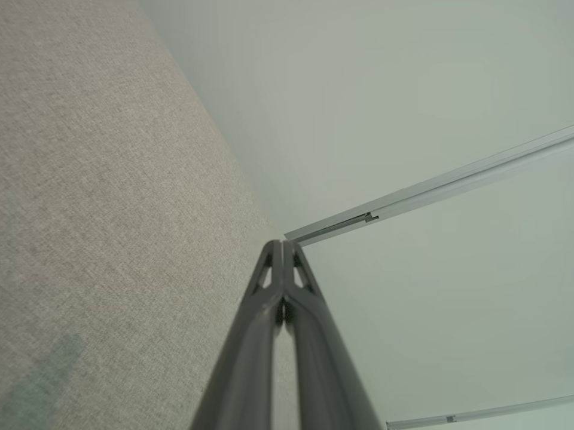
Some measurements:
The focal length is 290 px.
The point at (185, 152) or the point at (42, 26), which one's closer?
I'd say the point at (42, 26).
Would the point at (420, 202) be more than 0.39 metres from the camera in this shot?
Yes.
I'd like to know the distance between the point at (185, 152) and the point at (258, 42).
Close to 0.412 metres.
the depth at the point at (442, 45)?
It's about 0.566 metres away.
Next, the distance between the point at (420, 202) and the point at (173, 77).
Roughly 0.618 metres in a straight line.
